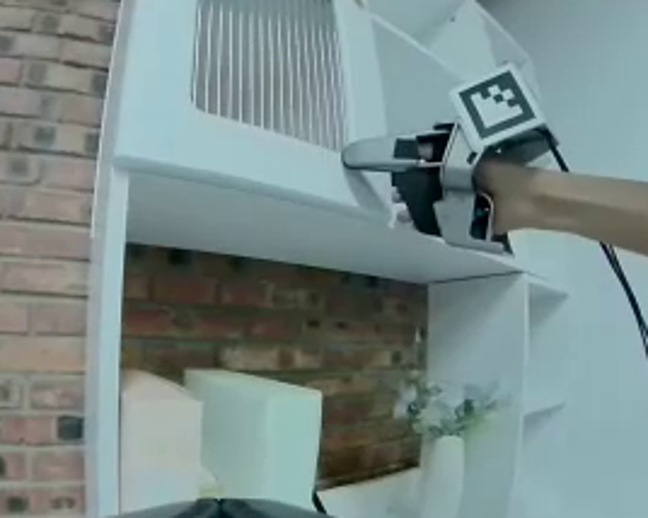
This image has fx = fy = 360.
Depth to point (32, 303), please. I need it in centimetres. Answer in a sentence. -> From where the picture was taken, point (32, 303) is about 41.7 cm away.
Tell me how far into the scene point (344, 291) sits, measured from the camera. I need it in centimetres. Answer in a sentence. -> Point (344, 291) lies at roughly 80.3 cm from the camera.
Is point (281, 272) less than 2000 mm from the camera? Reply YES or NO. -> YES
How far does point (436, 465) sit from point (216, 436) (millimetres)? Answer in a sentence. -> The direct distance between point (216, 436) and point (436, 465) works out to 464 mm.
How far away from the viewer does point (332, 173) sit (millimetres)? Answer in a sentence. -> Along the camera's viewing axis, point (332, 173) is 380 mm out.
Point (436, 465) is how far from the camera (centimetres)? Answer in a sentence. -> The z-distance from the camera to point (436, 465) is 62.1 cm.
